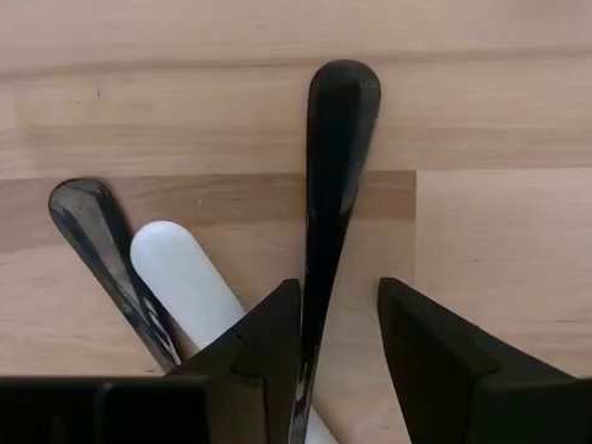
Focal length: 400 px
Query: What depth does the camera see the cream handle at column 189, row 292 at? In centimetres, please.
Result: ~10.8 centimetres.
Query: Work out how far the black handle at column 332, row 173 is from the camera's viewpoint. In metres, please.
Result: ~0.098 metres.
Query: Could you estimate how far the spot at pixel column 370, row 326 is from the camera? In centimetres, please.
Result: ~10.9 centimetres.
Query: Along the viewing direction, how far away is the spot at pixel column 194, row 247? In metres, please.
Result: ~0.106 metres.
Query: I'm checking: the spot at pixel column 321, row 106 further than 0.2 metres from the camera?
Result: Nope.
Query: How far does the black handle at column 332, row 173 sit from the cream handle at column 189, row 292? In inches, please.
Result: ~1.9 inches.
